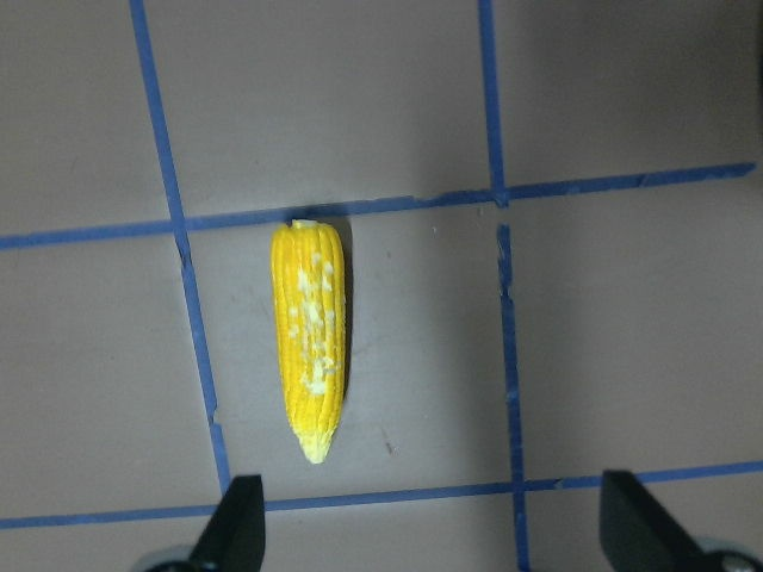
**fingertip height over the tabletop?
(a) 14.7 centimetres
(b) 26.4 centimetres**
b

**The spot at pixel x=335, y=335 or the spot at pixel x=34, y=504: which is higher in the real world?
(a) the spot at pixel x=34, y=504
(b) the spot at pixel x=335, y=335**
b

